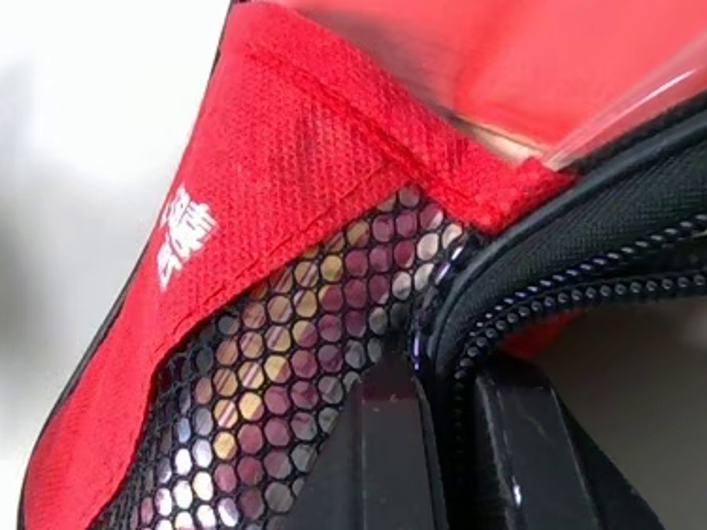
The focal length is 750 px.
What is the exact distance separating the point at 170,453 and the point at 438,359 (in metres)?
0.046

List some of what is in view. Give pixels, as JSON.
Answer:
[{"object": "black mesh pocket", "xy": [247, 425]}]

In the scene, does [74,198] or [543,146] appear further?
[74,198]

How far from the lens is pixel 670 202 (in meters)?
0.068

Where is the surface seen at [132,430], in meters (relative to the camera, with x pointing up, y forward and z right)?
(-0.026, 0.116, -0.034)

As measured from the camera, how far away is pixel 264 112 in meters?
0.107

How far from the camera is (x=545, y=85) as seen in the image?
0.336 ft

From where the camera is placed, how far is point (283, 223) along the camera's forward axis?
101mm

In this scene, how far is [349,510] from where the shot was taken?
6.5cm

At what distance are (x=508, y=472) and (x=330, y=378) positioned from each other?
1.34 inches

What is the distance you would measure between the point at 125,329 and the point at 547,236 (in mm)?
81

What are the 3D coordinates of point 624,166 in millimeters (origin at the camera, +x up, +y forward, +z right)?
(9, 70, 26)

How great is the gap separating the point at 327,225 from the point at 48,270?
0.535 feet

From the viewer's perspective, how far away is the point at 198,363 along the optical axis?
4.20 inches

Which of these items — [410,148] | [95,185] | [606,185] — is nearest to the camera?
[606,185]

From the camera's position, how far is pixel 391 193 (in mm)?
96

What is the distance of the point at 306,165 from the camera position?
10.2cm

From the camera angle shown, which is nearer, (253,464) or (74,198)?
(253,464)
